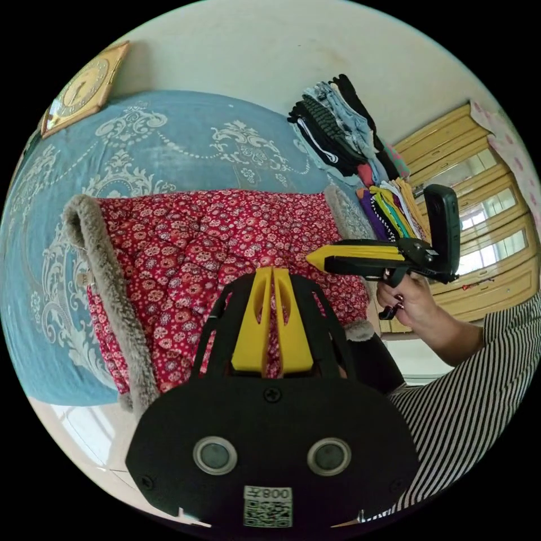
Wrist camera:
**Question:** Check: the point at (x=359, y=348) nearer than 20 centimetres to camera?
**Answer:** nope

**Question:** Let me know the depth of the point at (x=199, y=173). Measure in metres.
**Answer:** 0.339 metres

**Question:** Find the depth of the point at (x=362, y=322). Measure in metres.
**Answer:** 0.303 metres

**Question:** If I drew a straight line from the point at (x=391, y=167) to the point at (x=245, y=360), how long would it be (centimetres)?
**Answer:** 152.0 centimetres

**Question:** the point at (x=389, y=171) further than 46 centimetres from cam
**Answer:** yep

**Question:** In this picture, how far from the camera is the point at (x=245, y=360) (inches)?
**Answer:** 2.5 inches

